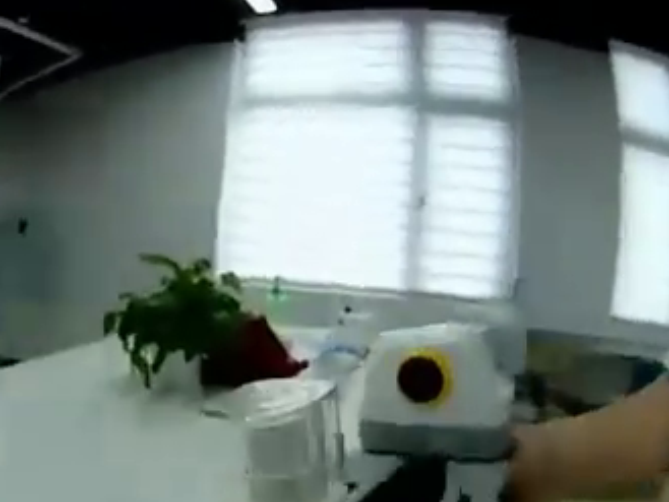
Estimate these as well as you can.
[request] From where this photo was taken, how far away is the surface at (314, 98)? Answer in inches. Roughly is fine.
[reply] 104
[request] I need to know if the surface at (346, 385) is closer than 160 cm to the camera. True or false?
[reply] true
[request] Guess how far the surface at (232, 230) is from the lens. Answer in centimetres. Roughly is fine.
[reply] 270
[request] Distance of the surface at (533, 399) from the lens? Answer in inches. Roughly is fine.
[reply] 84
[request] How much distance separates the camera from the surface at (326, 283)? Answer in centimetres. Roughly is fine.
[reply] 261
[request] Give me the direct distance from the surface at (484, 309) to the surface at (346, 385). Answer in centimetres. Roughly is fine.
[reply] 150
